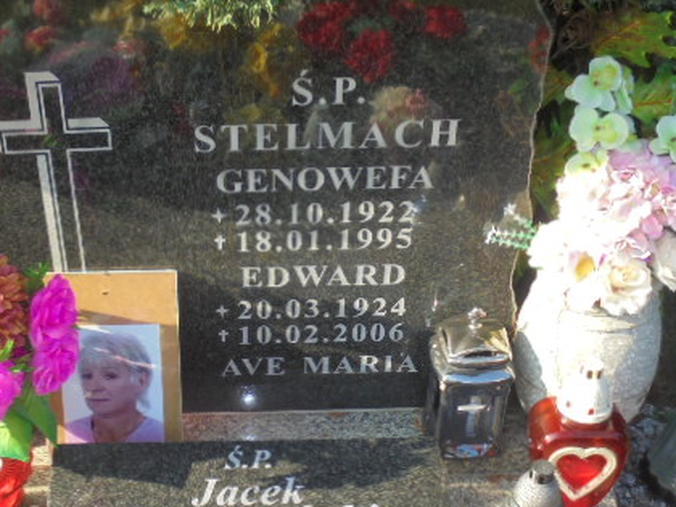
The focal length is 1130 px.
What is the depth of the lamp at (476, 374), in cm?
130.4
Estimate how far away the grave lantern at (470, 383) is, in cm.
130.4
